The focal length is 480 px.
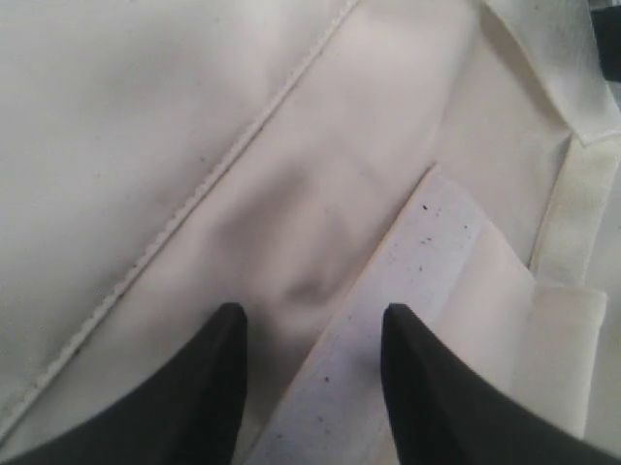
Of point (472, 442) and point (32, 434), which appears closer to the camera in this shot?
point (472, 442)

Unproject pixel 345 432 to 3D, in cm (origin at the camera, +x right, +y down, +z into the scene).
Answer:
(0.9, 5.5, 12.0)

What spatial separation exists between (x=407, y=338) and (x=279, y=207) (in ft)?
0.159

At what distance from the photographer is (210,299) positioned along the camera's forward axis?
0.382ft

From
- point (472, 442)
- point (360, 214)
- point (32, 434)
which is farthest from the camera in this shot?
point (360, 214)

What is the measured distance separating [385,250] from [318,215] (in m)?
0.022

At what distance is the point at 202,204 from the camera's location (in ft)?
0.384

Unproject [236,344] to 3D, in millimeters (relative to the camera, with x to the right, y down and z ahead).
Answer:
(-16, 28, 102)

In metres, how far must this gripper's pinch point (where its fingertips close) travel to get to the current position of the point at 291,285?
0.015

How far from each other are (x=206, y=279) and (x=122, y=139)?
38 mm

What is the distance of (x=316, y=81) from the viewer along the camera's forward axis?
135mm

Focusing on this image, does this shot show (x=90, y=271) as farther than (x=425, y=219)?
No

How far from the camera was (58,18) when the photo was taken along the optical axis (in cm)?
10.6

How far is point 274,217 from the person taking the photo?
0.412ft

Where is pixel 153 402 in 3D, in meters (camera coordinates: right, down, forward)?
(-0.024, 0.030, 0.074)

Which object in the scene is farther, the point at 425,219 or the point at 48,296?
the point at 425,219

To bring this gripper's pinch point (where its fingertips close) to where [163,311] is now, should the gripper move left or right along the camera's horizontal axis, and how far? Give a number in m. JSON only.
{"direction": "left", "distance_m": 0.036}

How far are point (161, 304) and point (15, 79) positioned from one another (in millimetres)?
57

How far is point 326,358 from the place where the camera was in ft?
0.395

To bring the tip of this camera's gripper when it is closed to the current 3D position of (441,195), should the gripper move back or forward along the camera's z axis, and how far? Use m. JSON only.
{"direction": "forward", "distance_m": 0.031}

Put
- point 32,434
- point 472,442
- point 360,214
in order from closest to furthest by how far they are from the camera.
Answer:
1. point 472,442
2. point 32,434
3. point 360,214

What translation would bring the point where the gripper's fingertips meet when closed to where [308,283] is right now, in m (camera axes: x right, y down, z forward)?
(-0.002, -0.013, 0.007)

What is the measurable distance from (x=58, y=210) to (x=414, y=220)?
9.4cm

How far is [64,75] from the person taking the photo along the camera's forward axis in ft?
0.346

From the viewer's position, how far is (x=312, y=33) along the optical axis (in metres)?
0.136

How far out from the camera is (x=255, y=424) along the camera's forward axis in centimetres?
11.6
